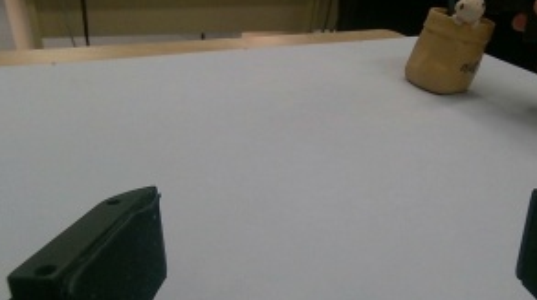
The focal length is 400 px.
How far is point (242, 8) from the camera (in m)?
1.69
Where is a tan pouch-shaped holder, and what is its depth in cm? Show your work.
Pixel: (442, 66)
Edges: (418, 38), (478, 63)
Size in the image = √((478 - 418)² + (63 - 38)²) = 65 px
Real size ≈ 7.1 cm
Depth = focal length × real size / size in the image = 400 × 7.1 / 65 = 43.7 cm
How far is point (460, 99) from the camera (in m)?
0.45
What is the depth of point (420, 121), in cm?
37.7
